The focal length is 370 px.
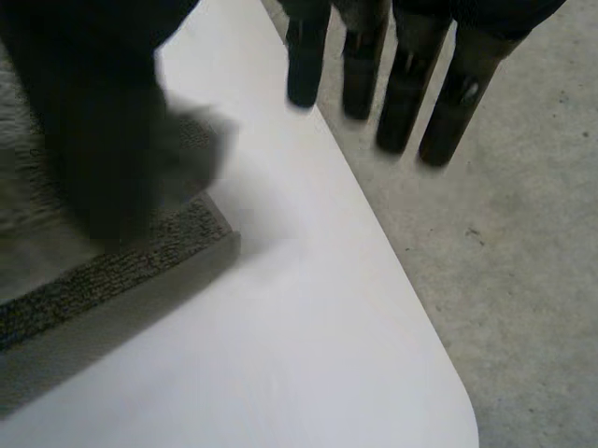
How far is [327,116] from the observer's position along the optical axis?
1.754ft

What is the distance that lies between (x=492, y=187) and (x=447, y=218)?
6.9 centimetres

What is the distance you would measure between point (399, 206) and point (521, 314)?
211 millimetres

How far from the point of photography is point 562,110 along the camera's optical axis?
0.421 metres

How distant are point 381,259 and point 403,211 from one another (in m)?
0.089

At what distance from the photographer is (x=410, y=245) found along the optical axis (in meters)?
0.523

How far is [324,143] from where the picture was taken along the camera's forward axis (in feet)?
1.637

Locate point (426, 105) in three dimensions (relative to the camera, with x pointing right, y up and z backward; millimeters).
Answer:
(171, 152, -480)

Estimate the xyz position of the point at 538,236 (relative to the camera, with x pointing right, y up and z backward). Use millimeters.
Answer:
(303, -20, -455)

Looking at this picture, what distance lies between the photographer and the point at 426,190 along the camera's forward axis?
0.500m

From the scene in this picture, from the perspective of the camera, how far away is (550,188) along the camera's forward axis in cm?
44.0

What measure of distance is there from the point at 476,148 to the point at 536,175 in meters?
0.076

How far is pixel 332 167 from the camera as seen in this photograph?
0.480 metres

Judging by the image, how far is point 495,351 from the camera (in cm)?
50.1

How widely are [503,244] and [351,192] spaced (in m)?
0.206

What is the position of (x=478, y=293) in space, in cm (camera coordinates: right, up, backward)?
(24.8, -9.9, -49.7)

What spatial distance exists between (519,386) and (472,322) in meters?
0.105

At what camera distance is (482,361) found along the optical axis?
0.511 meters
